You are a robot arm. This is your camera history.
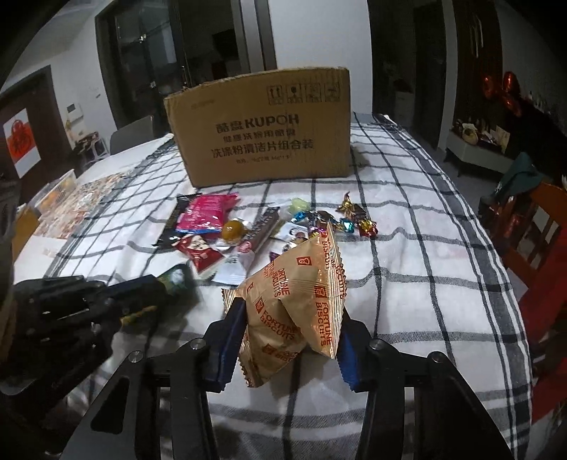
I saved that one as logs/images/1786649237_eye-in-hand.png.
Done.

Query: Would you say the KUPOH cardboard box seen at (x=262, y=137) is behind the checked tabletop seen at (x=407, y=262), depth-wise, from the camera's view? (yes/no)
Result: yes
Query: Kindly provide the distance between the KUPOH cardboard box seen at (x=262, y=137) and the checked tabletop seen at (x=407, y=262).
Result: about 0.218 metres
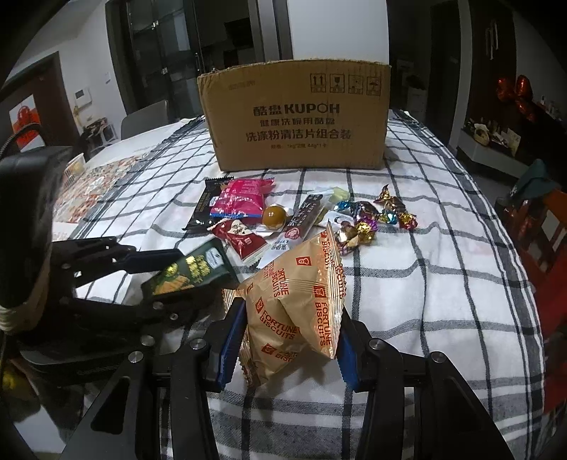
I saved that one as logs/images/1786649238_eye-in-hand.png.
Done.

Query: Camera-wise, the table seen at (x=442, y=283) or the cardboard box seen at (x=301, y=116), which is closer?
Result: the table
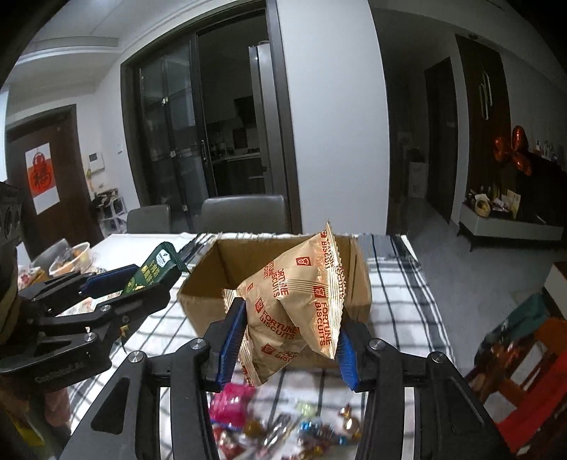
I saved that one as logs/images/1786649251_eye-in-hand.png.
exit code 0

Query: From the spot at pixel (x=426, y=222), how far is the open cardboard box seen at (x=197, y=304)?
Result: about 2.759 metres
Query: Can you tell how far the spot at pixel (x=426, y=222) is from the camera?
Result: about 2.282 metres
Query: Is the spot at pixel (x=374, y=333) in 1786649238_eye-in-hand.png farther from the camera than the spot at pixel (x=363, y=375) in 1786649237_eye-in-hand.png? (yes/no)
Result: yes
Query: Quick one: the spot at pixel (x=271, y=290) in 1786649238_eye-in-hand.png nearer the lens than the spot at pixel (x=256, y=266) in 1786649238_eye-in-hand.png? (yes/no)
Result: yes
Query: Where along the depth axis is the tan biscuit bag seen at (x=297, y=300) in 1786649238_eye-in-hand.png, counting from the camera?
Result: about 0.091 metres
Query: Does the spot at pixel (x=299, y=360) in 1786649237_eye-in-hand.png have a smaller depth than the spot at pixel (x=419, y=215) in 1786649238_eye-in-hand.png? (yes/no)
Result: yes
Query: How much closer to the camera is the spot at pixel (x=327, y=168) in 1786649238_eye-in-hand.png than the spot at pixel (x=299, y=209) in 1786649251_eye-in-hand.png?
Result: 1.213 metres
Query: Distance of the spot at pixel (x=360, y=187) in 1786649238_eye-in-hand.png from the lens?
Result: about 0.254 metres
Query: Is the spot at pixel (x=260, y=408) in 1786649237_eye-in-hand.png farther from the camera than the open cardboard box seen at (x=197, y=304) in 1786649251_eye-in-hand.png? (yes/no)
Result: no
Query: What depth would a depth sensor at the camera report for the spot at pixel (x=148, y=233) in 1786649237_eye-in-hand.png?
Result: about 0.251 metres
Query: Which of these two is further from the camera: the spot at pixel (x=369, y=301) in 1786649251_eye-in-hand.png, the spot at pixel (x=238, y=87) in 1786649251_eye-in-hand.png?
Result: the spot at pixel (x=238, y=87) in 1786649251_eye-in-hand.png
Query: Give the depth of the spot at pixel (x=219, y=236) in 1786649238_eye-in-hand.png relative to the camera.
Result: about 0.204 metres
